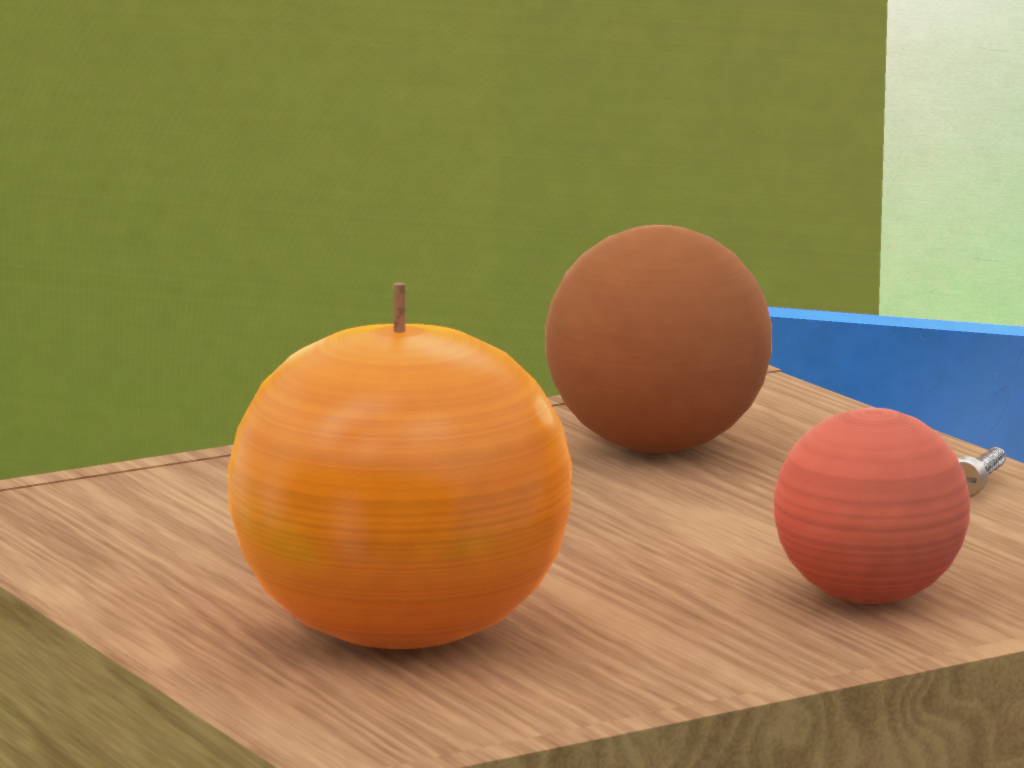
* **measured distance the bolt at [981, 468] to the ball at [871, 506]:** 108 mm
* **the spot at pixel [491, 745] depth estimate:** 735 mm
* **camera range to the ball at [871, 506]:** 798 mm
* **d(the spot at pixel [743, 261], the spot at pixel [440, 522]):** 3951 mm
